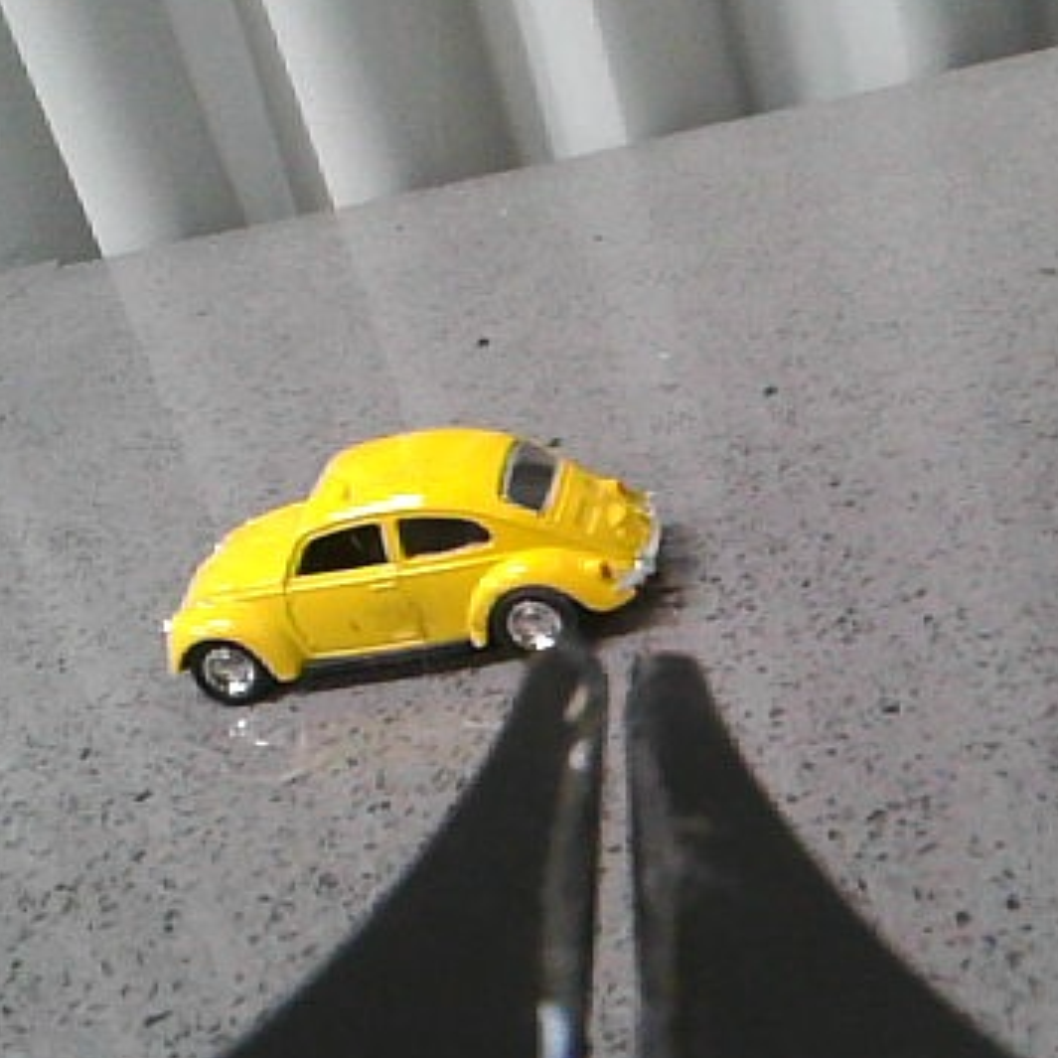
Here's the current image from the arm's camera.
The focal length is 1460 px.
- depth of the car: 295 mm
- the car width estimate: 46 mm
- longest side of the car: 102 mm
